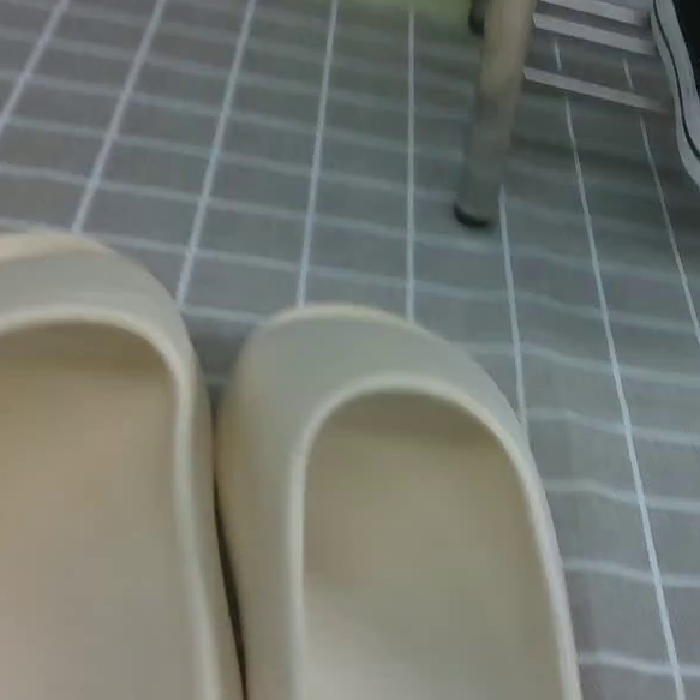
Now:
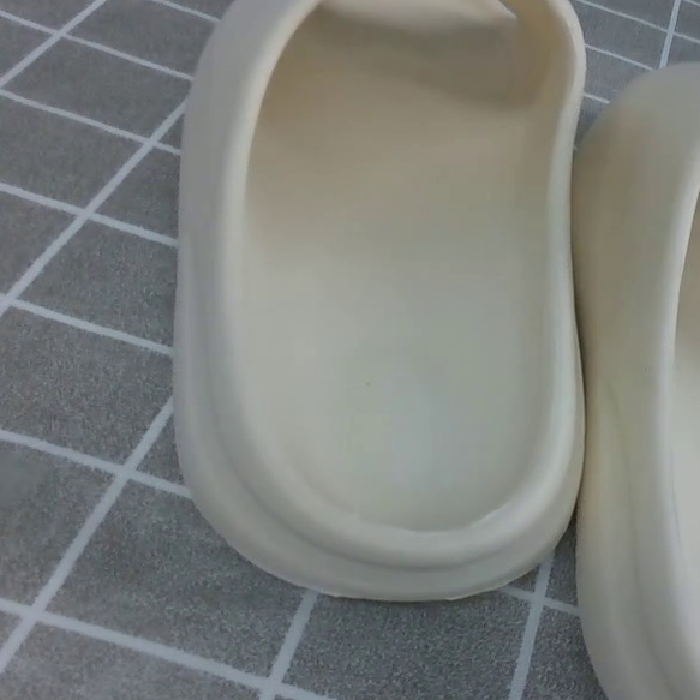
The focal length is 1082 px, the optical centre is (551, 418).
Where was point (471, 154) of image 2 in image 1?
[112, 450]
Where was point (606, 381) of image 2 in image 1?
[256, 671]
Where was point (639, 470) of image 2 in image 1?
out of view
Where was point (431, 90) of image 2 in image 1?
[66, 387]
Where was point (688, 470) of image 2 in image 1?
out of view
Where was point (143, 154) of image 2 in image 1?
out of view
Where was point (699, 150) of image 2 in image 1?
[296, 461]
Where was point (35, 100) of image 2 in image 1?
out of view
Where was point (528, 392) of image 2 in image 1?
out of view
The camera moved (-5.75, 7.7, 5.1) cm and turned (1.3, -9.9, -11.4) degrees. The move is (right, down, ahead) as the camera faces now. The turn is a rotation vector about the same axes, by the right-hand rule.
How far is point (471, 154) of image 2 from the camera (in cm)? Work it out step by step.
Same point in image 1: (112, 450)
Lens distortion: small
Corrected for the turn = (112, 450) rotated by (-1.3, 9.9, 11.4) degrees = (316, 407)
Disparity in y = 407 - 154 = 253 px
Pixels from centre = 407 - 418 = -11 px
Depth = (focal length · move down - pixels from centre · move ahead) / disparity = (1082 · 7.7 - (-11) · 5.1) / 253 = (8331.4 - (-56.1)) / 253 = 8387.5 / 253 = 33.2 cm
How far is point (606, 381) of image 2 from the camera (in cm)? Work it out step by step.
Same point in image 1: (256, 671)
Lens distortion: small
Corrected for the turn = (256, 671) rotated by (-1.3, 9.9, 11.4) degrees = (403, 644)
Disparity in y = 644 - 381 = 263 px
Pixels from centre = 644 - 418 = 226 px
Depth = (focal length · move down - pixels from centre · move ahead) / disparity = (1082 · 7.7 - 226 · 5.1) / 263 = (8331.4 - 1152.6) / 263 = 7178.8 / 263 = 27.3 cm
